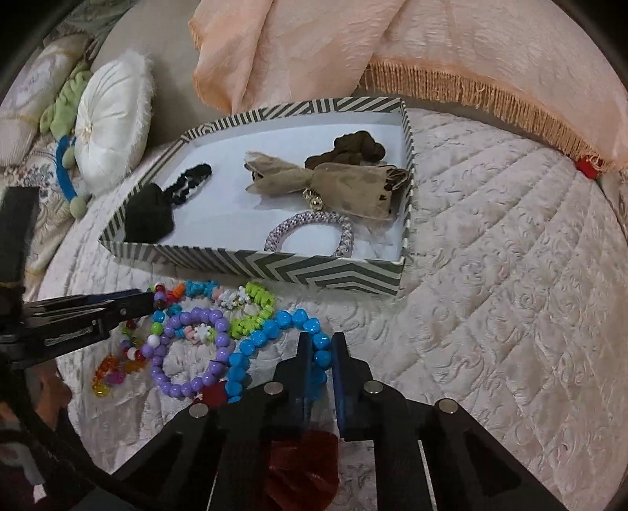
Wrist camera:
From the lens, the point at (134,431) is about 0.114 m away.
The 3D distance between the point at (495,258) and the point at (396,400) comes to 0.125 m.
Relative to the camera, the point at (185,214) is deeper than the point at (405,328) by 0.098 m.
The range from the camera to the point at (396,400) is 0.069 m.
